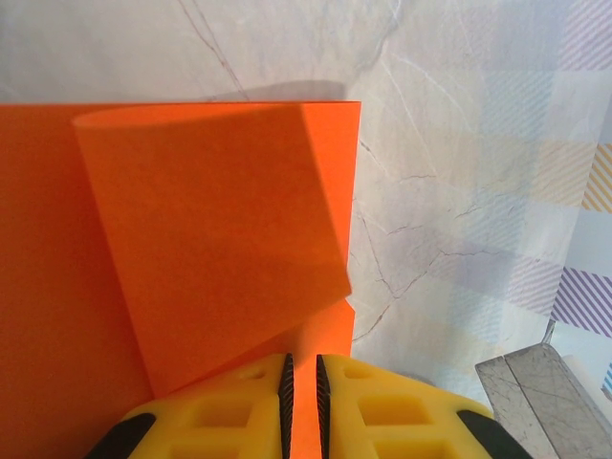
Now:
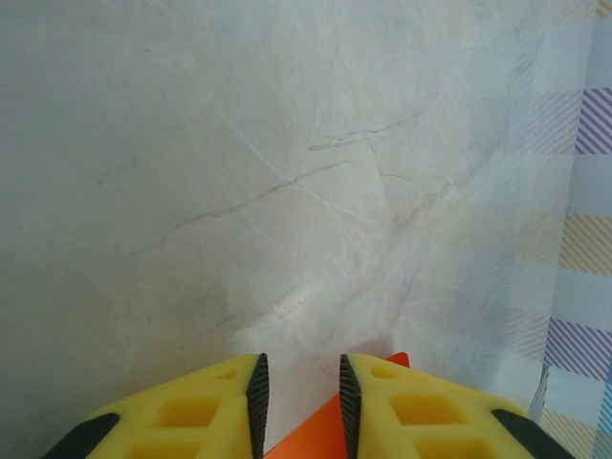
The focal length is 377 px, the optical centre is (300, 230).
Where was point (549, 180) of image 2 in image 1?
[597, 63]
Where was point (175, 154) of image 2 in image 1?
out of view
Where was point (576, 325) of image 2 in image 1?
[592, 276]
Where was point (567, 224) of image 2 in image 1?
[597, 157]
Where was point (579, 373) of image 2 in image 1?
[589, 329]
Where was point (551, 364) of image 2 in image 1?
[558, 319]
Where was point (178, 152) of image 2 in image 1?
out of view
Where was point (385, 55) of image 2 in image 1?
out of view
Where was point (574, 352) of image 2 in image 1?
[586, 306]
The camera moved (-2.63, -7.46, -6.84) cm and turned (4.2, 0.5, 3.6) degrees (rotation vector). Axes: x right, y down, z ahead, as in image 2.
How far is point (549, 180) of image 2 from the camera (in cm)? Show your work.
Match in image 1: (597, 63)
Lens distortion: small
Corrected for the turn = (597, 63) rotated by (-4.2, -0.5, -3.6) degrees = (573, 79)
Shift in y = 79 - 180 = -101 px
Pixels from centre = 79 - 230 = -151 px
Depth = (focal length * move down - pixels from centre * move ahead) / shift = (377 * (-7.46) - (-151) * (-6.84)) / (-101) = (-2812.42 - 1032.84) / (-101) = -3845.26 / (-101) = 38.1 cm
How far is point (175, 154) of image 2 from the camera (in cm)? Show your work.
Match in image 1: out of view, so can't triangulate
Depth ~ 7.6 cm
